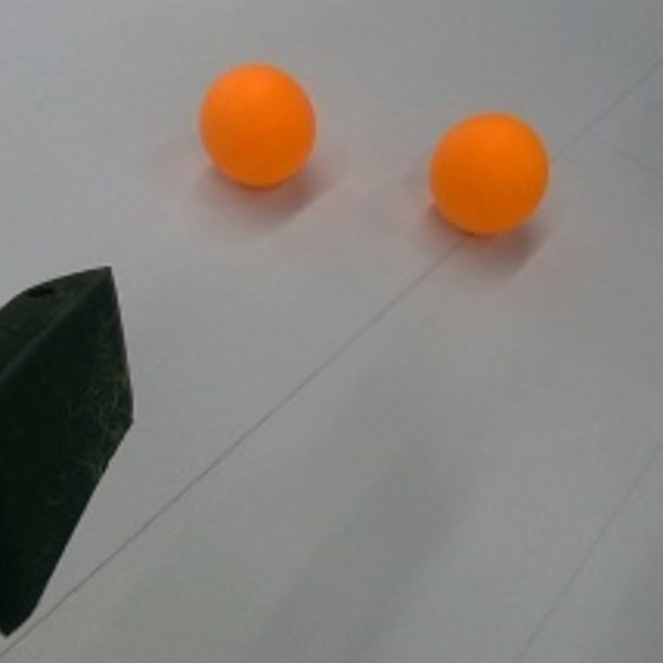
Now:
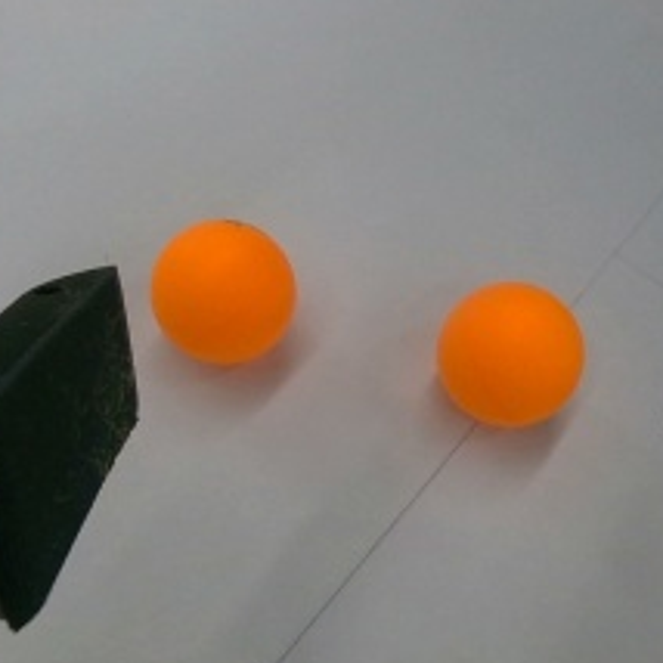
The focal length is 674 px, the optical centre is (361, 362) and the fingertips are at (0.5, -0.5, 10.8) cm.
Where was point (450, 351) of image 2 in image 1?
[442, 171]
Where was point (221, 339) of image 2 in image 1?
[254, 165]
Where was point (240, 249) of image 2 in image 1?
[271, 85]
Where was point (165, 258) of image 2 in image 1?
[212, 92]
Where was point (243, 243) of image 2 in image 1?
[274, 81]
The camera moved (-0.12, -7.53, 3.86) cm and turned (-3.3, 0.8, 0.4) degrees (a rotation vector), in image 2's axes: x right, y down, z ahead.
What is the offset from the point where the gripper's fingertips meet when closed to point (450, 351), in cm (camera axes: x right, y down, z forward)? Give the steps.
In image 1: (442, 171)
Lens distortion: small
Corrected for the turn = (442, 171) rotated by (3.3, -0.8, -0.4) degrees = (432, 128)
Shift in y = 128 - 351 = -223 px
Pixels from centre = 128 - 362 = -234 px
Depth = (focal length · move down - pixels from centre · move ahead) / shift = (674 · (-7.53) - (-234) · 3.86) / (-223) = (-5075.22 - (-903.24)) / (-223) = -4171.98 / (-223) = 18.7 cm
Right of the camera = (x - centre x) · depth / focal length = (450 - 361) · 18.7 / 674 = 2.5 cm
Down from the camera = (y - centre y) · depth / focal length = (351 - 362) · 18.7 / 674 = -0.3 cm
From the fingertips = (right, down, depth) - fingertips = (2.5, -0.3, 18.7) - (0.5, -0.5, 10.8) = (2.0, 0.2, 7.9) cm
If I closed now, would that point be between the fingertips? no
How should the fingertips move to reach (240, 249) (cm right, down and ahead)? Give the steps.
In image 1: (271, 85)
Lens distortion: small
Corrected for the turn = (271, 85) rotated by (3.3, -0.8, -0.4) degrees = (257, 39)
Shift in y = 39 - 249 = -210 px
Pixels from centre = 39 - 362 = -323 px
Depth = (focal length · move down - pixels from centre · move ahead) / shift = (674 · (-7.53) - (-323) · 3.86) / (-210) = (-5075.22 - (-1246.78)) / (-210) = -3828.44 / (-210) = 18.2 cm
Right of the camera = (x - centre x) · depth / focal length = (240 - 361) · 18.2 / 674 = -3.3 cm
Down from the camera = (y - centre y) · depth / focal length = (249 - 362) · 18.2 / 674 = -3.1 cm
From the fingertips = (right, down, depth) - fingertips = (-3.3, -3.1, 18.2) - (0.5, -0.5, 10.8) = (-3.8, -2.6, 7.4) cm
If I closed now, would that point be between the fingertips? no
